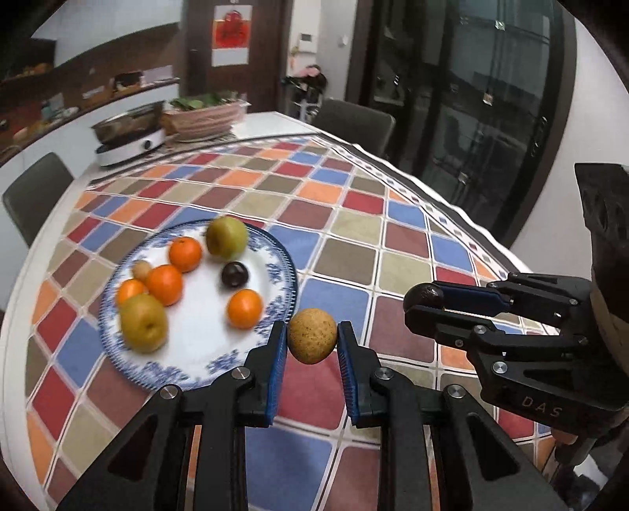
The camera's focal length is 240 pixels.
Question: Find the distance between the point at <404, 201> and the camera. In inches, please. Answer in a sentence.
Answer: In camera coordinates, the point at <404, 201> has a depth of 16.1 inches.

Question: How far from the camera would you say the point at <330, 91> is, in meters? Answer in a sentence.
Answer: The camera is separated from the point at <330, 91> by 1.677 meters.

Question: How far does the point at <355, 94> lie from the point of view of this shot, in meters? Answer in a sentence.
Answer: Looking through the camera, the point at <355, 94> is about 1.524 meters away.

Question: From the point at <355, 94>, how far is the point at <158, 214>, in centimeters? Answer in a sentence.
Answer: A straight line from the point at <355, 94> to the point at <158, 214> would be 184.9 centimeters long.

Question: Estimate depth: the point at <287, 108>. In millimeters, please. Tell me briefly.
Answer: The point at <287, 108> is at a depth of 1921 millimeters.

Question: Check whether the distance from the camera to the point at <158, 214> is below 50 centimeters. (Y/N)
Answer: Y.

